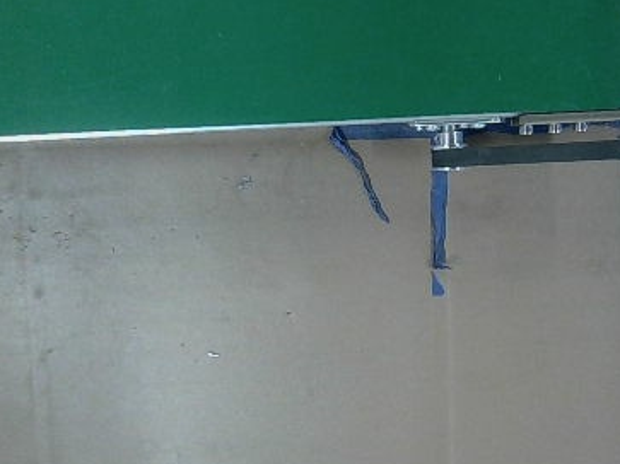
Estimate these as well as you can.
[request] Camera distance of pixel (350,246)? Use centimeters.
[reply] Roughly 48.3 centimeters
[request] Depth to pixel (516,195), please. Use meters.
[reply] Roughly 0.473 meters
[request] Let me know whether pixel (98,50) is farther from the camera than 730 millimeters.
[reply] No
